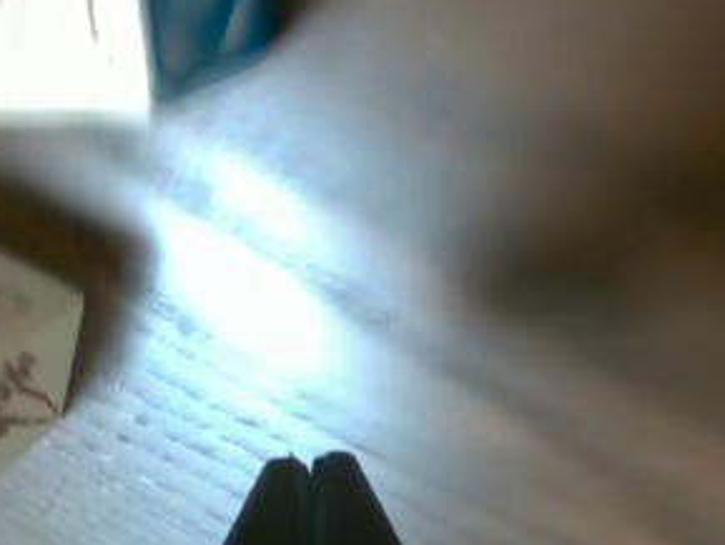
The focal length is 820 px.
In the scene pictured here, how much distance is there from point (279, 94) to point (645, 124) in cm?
4.8

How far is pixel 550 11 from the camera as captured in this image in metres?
0.10

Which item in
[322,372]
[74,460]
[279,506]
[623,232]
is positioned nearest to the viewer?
[279,506]

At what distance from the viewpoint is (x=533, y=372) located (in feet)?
0.38

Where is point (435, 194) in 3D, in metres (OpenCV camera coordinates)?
(0.010, -0.011, 0.111)

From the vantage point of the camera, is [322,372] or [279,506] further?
[322,372]

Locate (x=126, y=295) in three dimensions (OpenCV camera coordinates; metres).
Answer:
(-0.039, 0.004, 0.133)

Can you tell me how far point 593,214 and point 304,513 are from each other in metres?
0.05

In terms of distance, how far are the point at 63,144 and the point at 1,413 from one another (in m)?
0.04

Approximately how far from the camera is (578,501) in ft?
0.40

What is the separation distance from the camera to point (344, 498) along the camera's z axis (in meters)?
0.08

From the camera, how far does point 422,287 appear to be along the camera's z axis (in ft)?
0.38

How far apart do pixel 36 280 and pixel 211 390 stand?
1.39 inches

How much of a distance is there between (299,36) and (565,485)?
0.07 meters

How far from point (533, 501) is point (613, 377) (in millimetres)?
24

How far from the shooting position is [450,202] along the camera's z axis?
0.11 metres

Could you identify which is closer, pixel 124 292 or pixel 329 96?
pixel 329 96

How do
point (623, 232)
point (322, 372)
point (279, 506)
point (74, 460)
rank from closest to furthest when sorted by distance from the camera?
point (279, 506) < point (623, 232) < point (322, 372) < point (74, 460)

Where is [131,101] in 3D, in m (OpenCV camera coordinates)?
(-0.025, -0.018, 0.085)

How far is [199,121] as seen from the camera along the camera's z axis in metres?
0.12

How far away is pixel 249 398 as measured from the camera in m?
0.13

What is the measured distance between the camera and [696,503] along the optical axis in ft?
0.39
